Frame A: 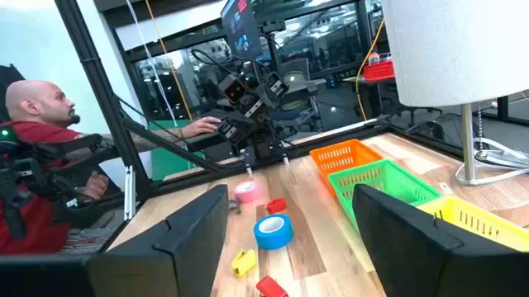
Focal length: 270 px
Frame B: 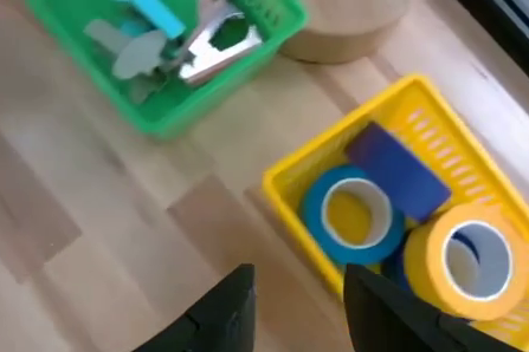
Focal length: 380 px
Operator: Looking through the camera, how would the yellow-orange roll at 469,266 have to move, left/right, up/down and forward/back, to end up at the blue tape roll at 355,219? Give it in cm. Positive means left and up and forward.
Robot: (6.3, 2.8, 2.0)
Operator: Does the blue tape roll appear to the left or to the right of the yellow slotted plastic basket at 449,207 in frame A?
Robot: left
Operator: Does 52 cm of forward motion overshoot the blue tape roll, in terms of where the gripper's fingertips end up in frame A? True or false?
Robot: True
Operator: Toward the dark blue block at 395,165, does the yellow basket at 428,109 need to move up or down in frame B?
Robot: down
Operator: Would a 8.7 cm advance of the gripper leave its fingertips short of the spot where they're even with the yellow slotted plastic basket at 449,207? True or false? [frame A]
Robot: True
